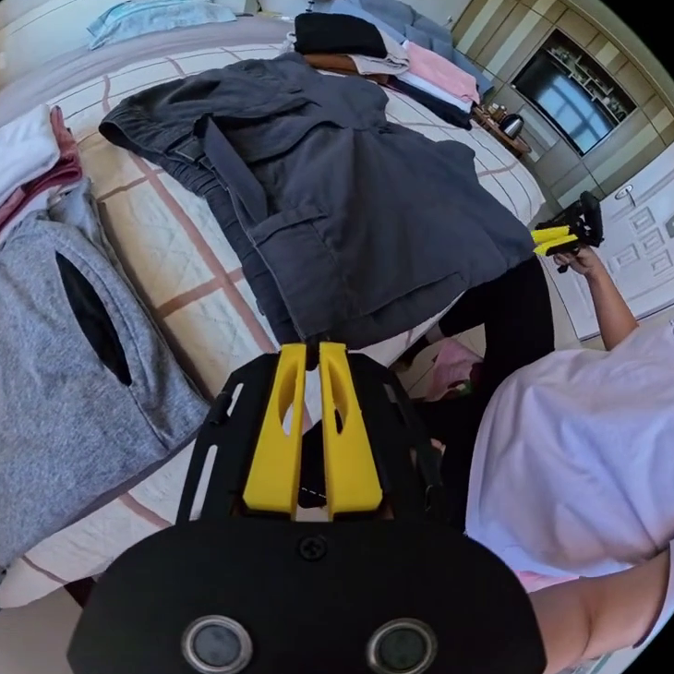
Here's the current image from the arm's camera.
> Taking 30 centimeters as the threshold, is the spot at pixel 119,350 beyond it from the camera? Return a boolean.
False
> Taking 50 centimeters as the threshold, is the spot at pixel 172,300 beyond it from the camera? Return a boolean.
False
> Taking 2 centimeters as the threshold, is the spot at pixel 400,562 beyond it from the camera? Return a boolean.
True
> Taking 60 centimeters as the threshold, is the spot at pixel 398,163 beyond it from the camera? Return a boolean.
False
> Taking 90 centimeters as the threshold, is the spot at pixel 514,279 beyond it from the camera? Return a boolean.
False
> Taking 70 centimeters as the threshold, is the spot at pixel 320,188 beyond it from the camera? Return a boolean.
False
